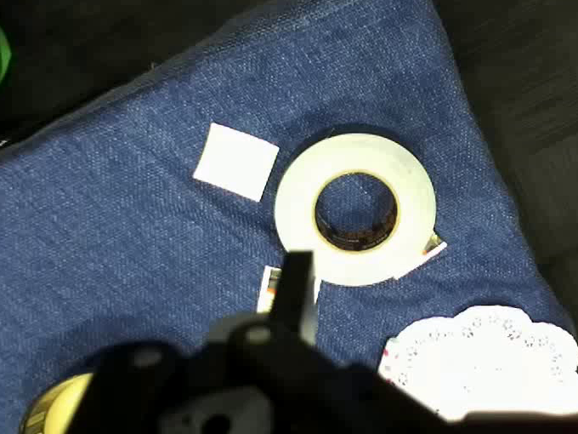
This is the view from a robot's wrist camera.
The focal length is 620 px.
which farther the spot at (x=533, y=25) vs the white doily at pixel (x=494, y=359): The spot at (x=533, y=25).
which farther the spot at (x=284, y=322) vs the spot at (x=56, y=373): The spot at (x=56, y=373).
which farther the spot at (x=55, y=250) vs the spot at (x=512, y=2): The spot at (x=512, y=2).
distance from camera to the spot at (x=569, y=326): 66.6 cm.
direct distance the white doily at pixel (x=494, y=359)–the spot at (x=189, y=231): 35.8 cm.
the spot at (x=512, y=2) ↔ the spot at (x=284, y=322) distance: 130.9 cm.
depth to the spot at (x=189, y=231): 61.7 cm.
